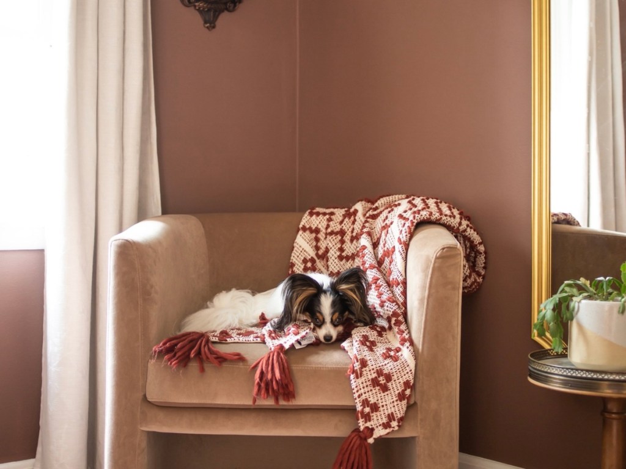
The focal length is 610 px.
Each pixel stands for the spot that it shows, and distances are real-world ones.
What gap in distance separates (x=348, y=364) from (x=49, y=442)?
138cm

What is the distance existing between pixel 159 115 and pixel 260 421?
5.34 feet

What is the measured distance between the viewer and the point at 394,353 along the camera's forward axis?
1.89m

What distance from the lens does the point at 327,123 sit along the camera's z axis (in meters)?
3.09

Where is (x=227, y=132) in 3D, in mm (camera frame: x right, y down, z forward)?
(-428, -514, 3049)

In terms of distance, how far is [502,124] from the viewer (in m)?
2.37

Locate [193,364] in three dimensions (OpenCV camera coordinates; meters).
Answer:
(-0.37, 0.40, 1.87)

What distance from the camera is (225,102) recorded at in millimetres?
3037

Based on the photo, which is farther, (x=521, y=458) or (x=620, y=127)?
(x=521, y=458)

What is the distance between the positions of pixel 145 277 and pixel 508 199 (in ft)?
4.55

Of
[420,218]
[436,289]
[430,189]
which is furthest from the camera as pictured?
[430,189]

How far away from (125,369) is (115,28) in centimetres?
151

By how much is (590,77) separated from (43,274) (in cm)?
224

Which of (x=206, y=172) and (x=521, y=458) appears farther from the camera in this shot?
(x=206, y=172)

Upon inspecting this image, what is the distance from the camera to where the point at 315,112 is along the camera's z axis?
3.15m

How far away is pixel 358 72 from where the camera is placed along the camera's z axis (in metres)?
2.92

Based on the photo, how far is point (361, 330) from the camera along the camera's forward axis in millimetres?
2094

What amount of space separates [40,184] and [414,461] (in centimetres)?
187

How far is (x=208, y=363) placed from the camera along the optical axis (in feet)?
6.15

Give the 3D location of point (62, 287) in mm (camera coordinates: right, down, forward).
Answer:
(-1007, 212, 2436)

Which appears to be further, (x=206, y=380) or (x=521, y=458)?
(x=521, y=458)

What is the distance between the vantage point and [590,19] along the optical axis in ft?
6.64

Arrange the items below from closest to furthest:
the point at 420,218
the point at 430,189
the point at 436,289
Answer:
1. the point at 436,289
2. the point at 420,218
3. the point at 430,189
